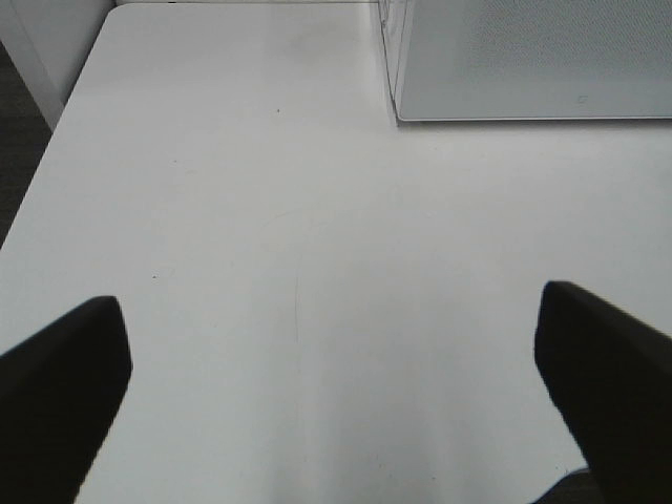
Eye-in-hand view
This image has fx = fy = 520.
fingertip-to-microwave at [473, 60] lateral offset (meters) = 0.134 to the right
the microwave at [473, 60] z distance from camera (meters) = 0.482
the microwave at [473, 60] above/below tool axis (wrist cam) (meters) = 0.047 up
